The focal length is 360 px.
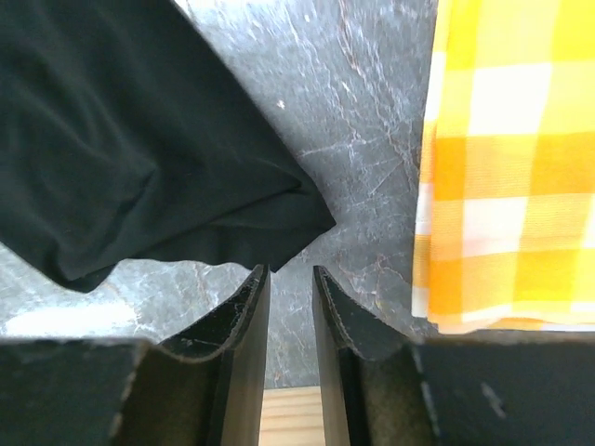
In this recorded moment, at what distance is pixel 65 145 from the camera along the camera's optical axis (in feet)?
0.544

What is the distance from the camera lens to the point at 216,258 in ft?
0.585

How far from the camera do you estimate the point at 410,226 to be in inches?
6.59

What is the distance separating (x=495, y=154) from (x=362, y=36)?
0.071 metres

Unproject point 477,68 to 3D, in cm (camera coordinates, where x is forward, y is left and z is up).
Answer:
(13.3, -6.7, 5.7)

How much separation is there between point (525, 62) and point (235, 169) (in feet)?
0.382

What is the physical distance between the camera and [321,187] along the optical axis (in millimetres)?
165

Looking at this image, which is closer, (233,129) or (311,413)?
(233,129)

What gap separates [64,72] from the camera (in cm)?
15.4

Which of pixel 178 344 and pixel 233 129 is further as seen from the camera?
pixel 233 129

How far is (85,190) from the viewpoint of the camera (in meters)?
0.175

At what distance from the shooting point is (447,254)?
0.159 metres

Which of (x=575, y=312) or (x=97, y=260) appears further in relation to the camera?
(x=97, y=260)

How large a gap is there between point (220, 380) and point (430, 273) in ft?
0.406

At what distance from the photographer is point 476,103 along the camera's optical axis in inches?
5.42

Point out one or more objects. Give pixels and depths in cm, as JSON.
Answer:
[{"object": "underwear", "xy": [121, 139], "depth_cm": 16.3}]

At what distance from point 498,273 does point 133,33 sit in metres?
0.185

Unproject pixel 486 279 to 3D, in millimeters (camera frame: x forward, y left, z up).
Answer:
(161, -85, -25)
